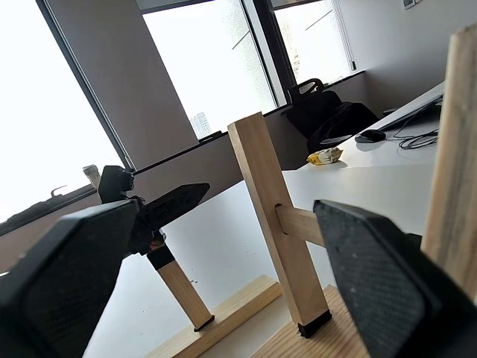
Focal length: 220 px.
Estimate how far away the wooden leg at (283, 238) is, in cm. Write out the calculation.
Real size ≈ 21.9 cm
Opposite edges: (243, 119), (315, 330)
Size in the image = √((315 - 243)² + (330 - 119)²) = 223 px
Distance = focal length · real size / size in the image = 220 · 21.9 / 223 = 21.6 cm
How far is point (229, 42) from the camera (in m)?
1.788
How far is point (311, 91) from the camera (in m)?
1.740
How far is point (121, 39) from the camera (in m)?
1.337
